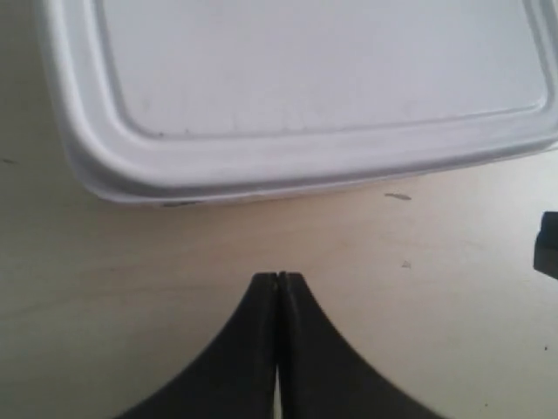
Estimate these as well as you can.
(1) Which is closest to the camera between the surface at column 174, row 91 and the surface at column 343, row 272?
Solution: the surface at column 174, row 91
(2) I'd like the distance from the camera to the surface at column 27, row 65.
Solution: around 17.3 cm
(3) Guess how far the surface at column 190, row 128 is from the lens.
Solution: around 12.0 cm
(4) The surface at column 36, row 185 or the surface at column 396, row 154, farther from camera?
Solution: the surface at column 36, row 185
(5) Give me the depth of the surface at column 500, row 127.
Solution: around 15.3 cm
(6) What is the direct line distance between the surface at column 343, row 272 and the surface at column 27, row 65?
Solution: around 15.7 cm
